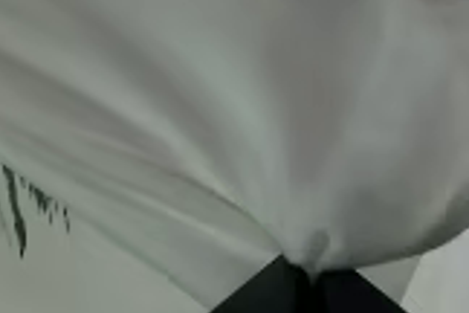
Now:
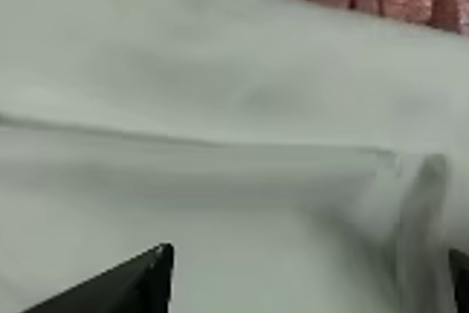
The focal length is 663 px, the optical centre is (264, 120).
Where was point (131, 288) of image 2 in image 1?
on the gripper
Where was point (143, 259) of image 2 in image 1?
on the gripper
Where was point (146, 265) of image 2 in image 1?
on the gripper
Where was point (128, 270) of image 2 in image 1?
on the gripper
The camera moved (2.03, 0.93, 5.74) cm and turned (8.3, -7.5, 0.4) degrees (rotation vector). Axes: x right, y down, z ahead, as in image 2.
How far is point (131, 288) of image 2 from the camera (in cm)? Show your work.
In image 1: it moves with the camera, so can't triangulate
Depth ≈ 13.5 cm
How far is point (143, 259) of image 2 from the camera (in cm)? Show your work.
In image 1: it moves with the camera, so can't triangulate
Depth ≈ 15.0 cm
